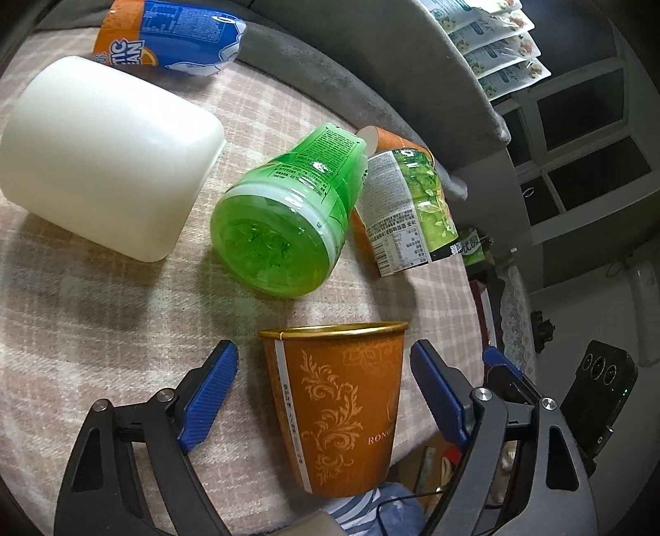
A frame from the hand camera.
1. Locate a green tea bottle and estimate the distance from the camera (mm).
(288, 215), 95 mm
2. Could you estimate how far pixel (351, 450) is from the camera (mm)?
88
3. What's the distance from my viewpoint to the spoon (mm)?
not in the image
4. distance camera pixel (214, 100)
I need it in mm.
163
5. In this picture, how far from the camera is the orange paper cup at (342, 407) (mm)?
89
